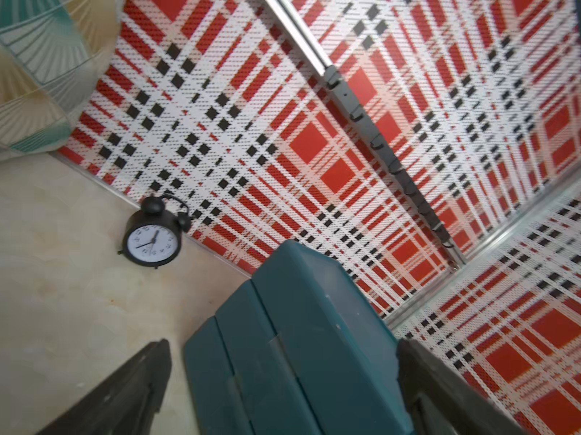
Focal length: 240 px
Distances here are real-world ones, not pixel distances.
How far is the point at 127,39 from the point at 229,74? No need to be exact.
18 cm.
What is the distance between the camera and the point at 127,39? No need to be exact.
42 cm.
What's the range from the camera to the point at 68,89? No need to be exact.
28 cm.
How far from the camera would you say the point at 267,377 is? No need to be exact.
27 cm.
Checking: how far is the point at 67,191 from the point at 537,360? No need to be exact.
109 cm.
